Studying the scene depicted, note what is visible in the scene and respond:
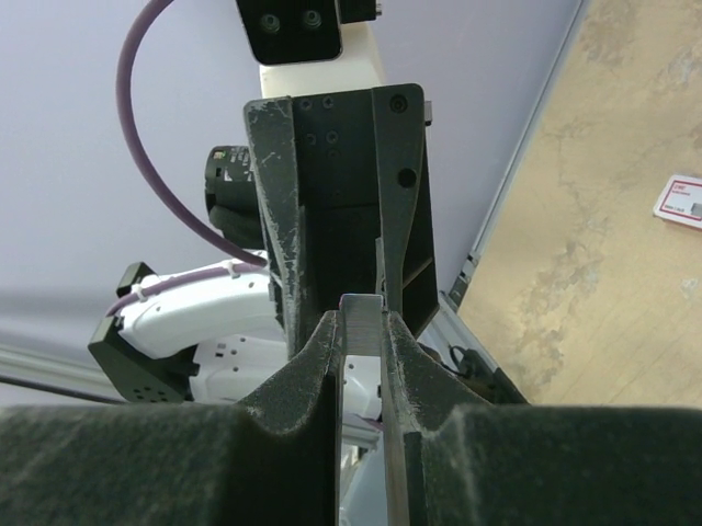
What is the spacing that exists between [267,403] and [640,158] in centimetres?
48.6

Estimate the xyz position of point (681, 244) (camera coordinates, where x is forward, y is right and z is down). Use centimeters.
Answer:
(37.4, 26.9, -1.5)

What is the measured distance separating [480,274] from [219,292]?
419mm

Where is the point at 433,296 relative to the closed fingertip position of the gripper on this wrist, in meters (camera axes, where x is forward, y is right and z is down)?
(0.069, 0.034, -0.002)

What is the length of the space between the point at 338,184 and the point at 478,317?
49.2cm

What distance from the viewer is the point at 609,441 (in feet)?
0.104

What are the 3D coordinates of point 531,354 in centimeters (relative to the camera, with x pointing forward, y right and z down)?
(51.9, 20.1, 10.2)

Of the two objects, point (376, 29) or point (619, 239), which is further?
point (376, 29)

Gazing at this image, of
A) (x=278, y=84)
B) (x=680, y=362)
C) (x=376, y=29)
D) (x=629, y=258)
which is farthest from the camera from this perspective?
(x=376, y=29)

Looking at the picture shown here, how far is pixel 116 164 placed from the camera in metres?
0.684

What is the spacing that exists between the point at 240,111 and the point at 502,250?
416mm

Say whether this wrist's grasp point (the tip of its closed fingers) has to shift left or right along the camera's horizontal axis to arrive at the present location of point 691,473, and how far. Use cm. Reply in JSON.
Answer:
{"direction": "right", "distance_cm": 1.9}

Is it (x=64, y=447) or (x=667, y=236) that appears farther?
(x=667, y=236)

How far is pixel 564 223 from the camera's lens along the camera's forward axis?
20.90 inches

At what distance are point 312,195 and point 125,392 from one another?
0.351m

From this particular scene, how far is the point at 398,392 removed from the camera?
0.270 feet

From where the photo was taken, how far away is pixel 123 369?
1.407 ft

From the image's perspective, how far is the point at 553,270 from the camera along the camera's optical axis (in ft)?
1.720

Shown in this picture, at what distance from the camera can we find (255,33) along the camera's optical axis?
209 millimetres

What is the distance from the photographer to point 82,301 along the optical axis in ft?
2.437

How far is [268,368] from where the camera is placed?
0.482 metres

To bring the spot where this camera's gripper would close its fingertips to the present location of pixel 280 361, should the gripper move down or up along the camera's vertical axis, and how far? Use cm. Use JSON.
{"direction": "down", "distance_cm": 8.3}

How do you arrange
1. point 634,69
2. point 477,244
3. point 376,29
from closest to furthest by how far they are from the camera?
point 634,69
point 376,29
point 477,244

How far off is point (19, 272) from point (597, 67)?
837 millimetres

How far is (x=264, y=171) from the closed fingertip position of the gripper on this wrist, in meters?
0.084

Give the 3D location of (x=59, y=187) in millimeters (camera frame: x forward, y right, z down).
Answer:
(684, -410, -106)
